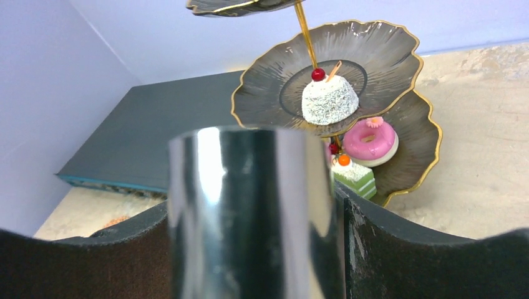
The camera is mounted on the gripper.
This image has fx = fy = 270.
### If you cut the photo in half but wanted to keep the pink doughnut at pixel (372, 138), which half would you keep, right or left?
right

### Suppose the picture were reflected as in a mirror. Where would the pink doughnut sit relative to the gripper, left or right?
left

